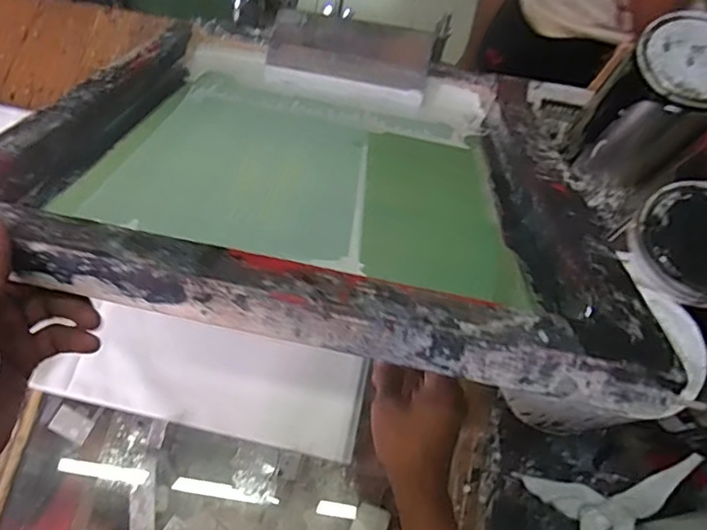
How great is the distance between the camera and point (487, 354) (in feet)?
0.931

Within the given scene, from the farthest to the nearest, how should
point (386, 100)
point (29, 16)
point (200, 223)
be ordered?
point (29, 16), point (386, 100), point (200, 223)

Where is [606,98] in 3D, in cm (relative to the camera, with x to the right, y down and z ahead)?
(25.2, -16.6, 63.7)

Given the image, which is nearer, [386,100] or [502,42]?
[386,100]

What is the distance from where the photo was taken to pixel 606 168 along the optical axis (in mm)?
694

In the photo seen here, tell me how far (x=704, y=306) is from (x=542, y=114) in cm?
32.1

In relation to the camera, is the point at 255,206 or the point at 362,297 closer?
the point at 362,297

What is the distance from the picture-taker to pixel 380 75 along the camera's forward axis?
0.647 meters

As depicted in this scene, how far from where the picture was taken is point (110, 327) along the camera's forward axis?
56.2 cm

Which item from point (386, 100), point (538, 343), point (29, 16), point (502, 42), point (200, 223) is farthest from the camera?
point (502, 42)

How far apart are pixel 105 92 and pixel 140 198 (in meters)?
0.130

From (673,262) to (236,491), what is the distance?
43.8 cm

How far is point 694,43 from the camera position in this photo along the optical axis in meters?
0.596

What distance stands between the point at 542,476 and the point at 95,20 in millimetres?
752

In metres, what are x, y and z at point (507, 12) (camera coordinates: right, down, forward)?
(0.228, -0.382, 0.946)

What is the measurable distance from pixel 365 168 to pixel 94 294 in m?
0.272

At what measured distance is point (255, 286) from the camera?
274 mm

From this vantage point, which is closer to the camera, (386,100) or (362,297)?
(362,297)

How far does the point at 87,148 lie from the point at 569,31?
699mm

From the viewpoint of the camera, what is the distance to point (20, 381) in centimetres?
30.2

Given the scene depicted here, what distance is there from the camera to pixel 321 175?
456 millimetres

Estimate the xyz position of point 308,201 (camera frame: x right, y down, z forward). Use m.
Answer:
(-0.035, -0.046, 0.416)

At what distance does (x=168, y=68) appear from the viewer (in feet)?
1.906
